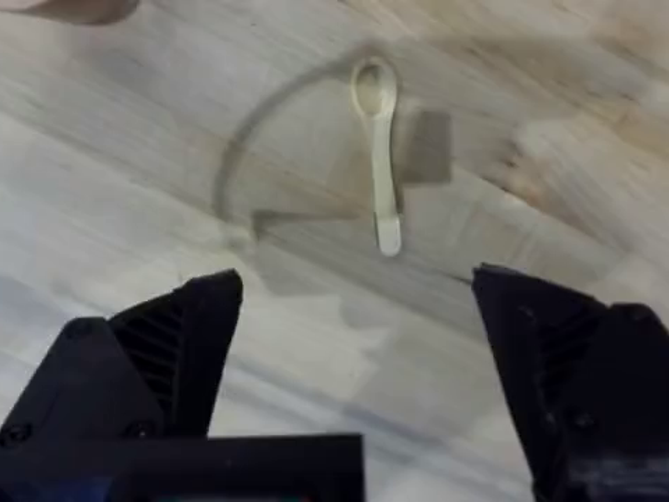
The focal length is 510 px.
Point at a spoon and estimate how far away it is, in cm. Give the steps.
Position in the image: (374, 78)
Endpoints: (374, 57), (377, 246)
Size in the image = √((377 − 374)² + (246 − 57)²) = 189 px
Physical size ≈ 10.6 cm
Distance from the camera = focal length × physical size ÷ size in the image = 510 × 10.6 ÷ 189 = 28.6 cm
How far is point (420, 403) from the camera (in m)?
0.34
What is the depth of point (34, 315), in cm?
31.7
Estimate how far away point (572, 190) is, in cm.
29.9
